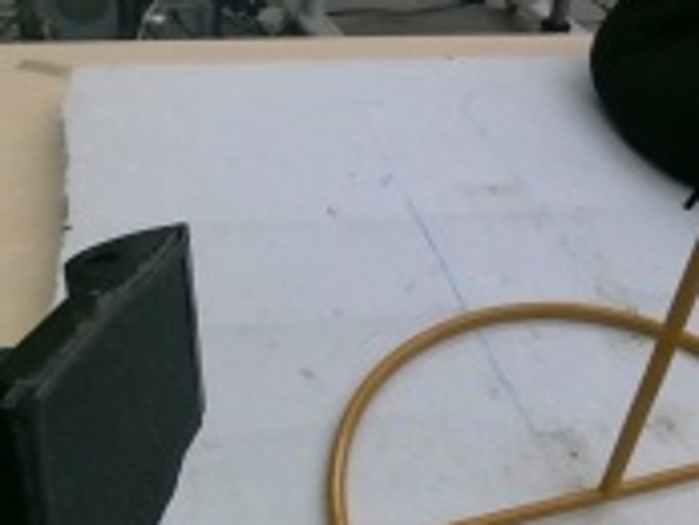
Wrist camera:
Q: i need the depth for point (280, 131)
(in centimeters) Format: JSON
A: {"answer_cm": 40.0}
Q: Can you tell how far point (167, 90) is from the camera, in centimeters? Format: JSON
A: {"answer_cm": 42.5}
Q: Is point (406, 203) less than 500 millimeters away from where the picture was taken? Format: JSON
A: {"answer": true}
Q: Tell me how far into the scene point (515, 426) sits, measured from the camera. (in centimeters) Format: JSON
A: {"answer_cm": 26.9}
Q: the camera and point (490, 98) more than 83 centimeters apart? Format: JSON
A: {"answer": false}
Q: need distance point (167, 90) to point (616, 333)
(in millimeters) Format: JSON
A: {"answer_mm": 242}
